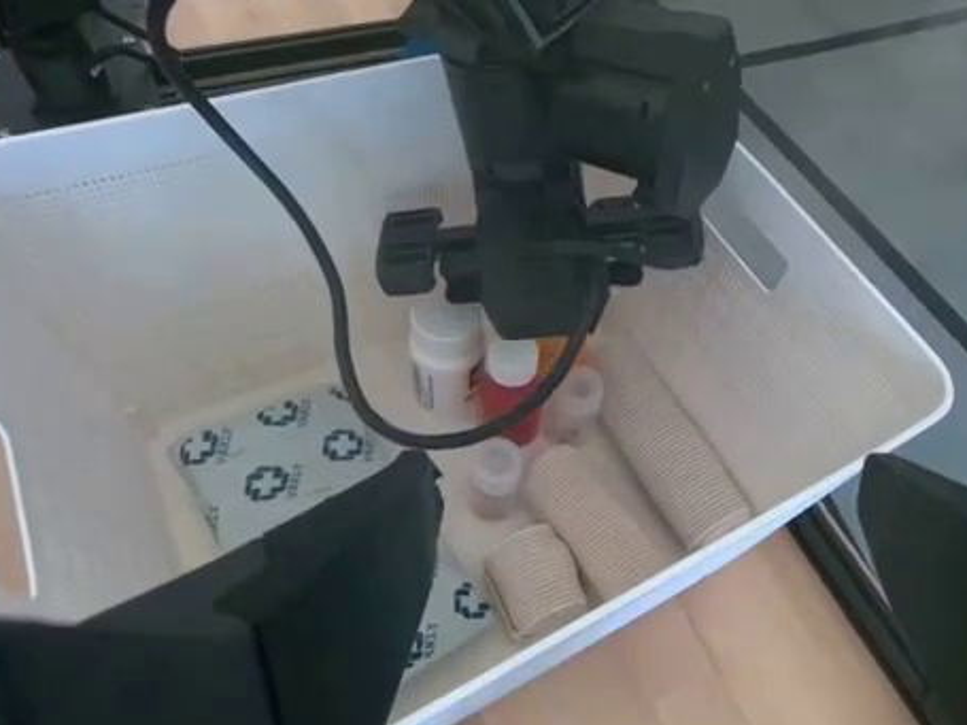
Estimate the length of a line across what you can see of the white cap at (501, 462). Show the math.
Physical size ~ 3.6 cm
Edges: (491, 496), (508, 441)
Apparent size = sqrt((508 - 491)**2 + (496 - 441)**2) = 58 px
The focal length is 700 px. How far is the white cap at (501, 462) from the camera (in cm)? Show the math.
Distance = focal length * physical size / apparent size = 700 * 3.6 / 58 = 43.4 cm
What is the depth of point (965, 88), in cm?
241.2
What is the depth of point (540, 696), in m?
0.394
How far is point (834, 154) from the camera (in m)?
2.123
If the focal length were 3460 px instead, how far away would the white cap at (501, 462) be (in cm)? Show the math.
Distance = focal length * physical size / apparent size = 3460 * 3.6 / 58 = 214.8 cm
